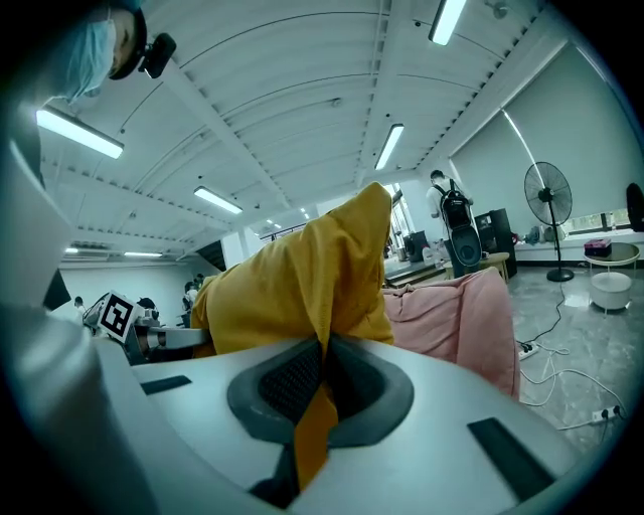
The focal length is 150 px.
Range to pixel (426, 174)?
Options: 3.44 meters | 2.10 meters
3.44 meters
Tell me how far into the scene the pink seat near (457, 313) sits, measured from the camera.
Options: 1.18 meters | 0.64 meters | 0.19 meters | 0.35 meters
0.35 meters
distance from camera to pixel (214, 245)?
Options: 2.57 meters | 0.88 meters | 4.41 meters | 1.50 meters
4.41 meters
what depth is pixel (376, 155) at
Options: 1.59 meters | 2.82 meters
2.82 meters
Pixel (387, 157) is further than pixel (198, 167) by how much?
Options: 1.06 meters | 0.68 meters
0.68 meters
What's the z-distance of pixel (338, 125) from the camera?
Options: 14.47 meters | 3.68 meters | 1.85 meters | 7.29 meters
1.85 meters
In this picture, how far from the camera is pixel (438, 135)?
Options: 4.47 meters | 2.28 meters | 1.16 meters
2.28 meters
